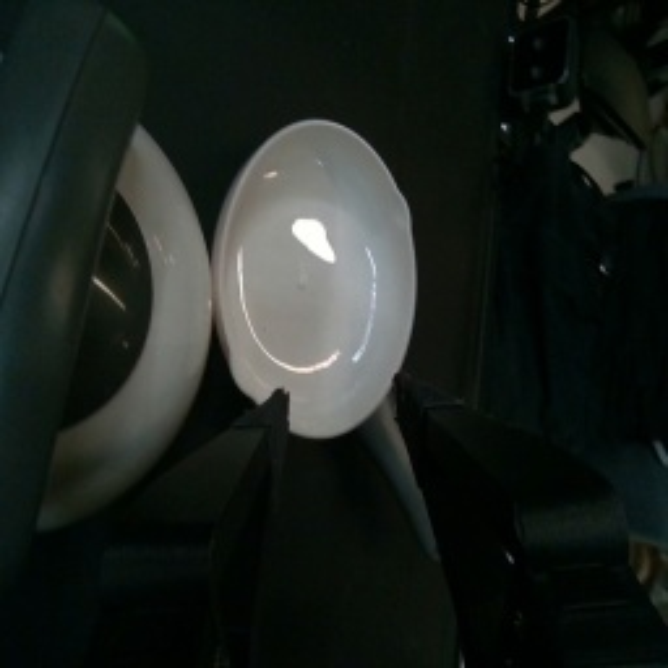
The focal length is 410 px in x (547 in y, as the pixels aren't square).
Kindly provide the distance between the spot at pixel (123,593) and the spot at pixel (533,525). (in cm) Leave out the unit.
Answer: 7.1
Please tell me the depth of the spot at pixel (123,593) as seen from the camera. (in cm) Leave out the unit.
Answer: 6.8
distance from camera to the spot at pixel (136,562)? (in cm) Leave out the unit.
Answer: 6.9
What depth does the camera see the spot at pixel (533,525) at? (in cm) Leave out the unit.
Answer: 7.2
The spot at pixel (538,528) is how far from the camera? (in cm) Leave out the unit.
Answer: 7.1
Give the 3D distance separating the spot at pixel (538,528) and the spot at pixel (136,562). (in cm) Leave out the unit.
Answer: 7.0
